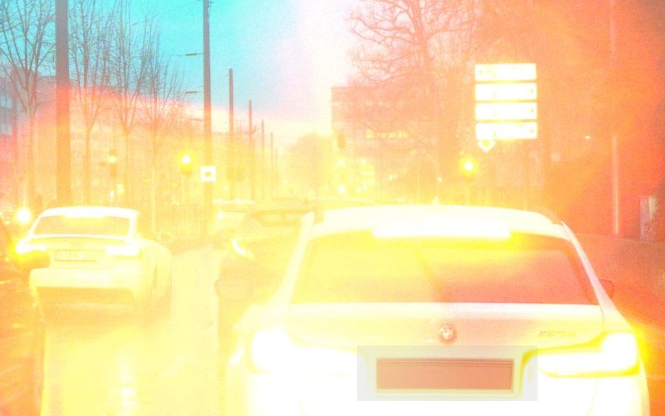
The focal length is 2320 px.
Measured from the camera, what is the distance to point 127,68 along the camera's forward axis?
5668cm

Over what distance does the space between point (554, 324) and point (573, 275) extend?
0.21 metres

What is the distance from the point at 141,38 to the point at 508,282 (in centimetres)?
5719

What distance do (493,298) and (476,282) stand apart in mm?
96

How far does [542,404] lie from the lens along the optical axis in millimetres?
9218

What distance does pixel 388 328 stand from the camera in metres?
9.19

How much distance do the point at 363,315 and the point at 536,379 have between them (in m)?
0.74

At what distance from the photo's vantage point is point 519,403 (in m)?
9.26

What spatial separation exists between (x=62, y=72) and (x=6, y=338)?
112ft

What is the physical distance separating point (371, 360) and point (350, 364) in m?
0.09

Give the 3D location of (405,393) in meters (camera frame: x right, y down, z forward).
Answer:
(0.29, 0.73, 9.23)

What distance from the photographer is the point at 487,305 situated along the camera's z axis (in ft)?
30.3

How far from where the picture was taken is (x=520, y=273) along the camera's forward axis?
9259 millimetres

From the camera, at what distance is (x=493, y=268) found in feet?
30.4

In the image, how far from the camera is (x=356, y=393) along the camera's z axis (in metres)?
9.22

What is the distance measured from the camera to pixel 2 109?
11.8 m

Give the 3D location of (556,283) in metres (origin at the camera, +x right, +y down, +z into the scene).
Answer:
(0.89, 0.30, 9.25)

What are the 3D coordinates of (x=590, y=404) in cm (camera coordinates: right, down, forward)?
(103, 78, 925)
